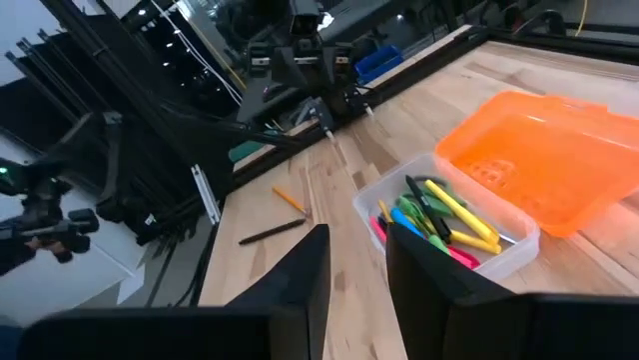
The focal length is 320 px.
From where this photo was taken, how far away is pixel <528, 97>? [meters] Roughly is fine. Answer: 0.41 meters
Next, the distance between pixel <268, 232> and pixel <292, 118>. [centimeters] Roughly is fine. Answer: 57 centimeters
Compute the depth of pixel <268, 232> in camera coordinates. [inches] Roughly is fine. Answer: 23 inches
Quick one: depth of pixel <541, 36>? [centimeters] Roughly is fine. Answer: 59 centimeters
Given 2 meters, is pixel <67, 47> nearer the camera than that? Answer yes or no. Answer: no
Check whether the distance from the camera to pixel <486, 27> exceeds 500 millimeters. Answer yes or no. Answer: yes
